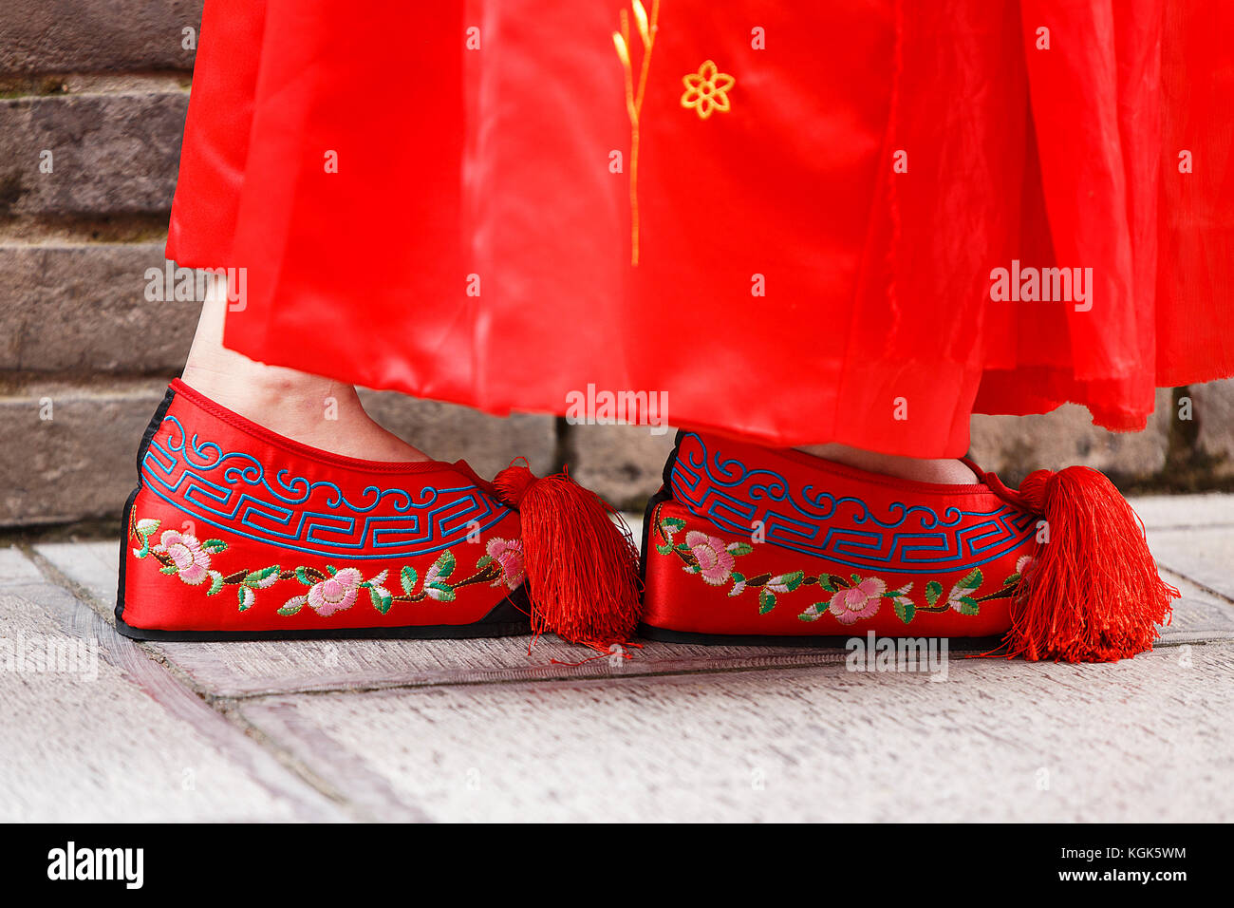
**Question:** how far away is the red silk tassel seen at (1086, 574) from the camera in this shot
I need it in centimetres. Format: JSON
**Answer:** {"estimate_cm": 85.2}

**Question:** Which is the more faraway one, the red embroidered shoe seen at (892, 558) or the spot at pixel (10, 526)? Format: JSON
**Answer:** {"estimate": "spot at pixel (10, 526)"}

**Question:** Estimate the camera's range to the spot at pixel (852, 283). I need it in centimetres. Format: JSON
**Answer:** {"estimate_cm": 73.9}

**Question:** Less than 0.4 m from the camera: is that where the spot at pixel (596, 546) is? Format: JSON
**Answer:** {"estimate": false}

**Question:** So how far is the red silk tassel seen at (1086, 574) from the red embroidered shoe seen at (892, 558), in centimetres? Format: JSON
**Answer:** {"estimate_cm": 9.6}

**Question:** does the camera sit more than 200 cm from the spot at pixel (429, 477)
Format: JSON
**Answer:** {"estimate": false}

